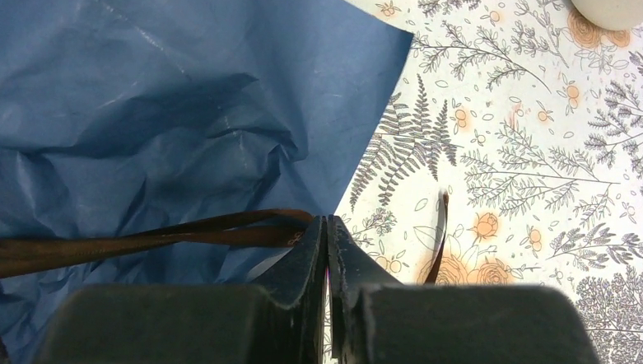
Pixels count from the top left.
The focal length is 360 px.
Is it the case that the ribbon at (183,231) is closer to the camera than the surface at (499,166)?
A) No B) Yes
B

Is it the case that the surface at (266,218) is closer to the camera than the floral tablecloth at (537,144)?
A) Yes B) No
A

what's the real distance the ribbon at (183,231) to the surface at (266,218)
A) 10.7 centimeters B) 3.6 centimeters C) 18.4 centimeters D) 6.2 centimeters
B

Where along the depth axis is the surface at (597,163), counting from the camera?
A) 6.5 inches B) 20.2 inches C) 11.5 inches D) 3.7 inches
C

